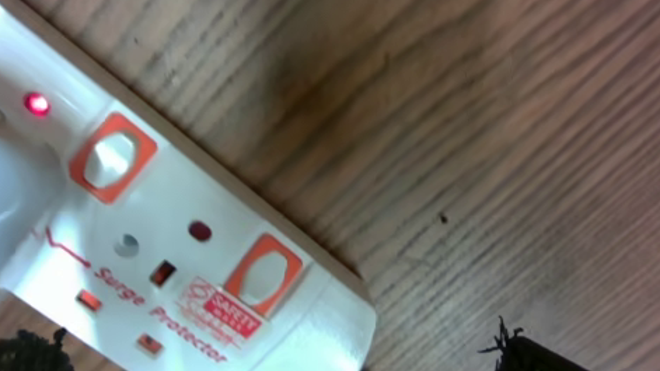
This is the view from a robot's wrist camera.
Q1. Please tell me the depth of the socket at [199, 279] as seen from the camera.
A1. The camera is 13.0 centimetres from the socket at [199, 279].

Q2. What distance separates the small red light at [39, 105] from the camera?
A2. Looks like 11.3 centimetres.

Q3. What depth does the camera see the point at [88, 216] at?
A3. About 12.0 centimetres from the camera.

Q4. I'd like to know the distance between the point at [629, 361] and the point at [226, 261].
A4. approx 16.5 centimetres

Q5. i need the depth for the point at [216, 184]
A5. Depth: 12.9 centimetres.

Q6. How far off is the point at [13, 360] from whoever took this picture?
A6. Around 7.3 centimetres.

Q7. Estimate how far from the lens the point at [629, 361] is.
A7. Close to 18.9 centimetres.

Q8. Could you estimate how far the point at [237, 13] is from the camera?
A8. I'd estimate 13.5 centimetres.

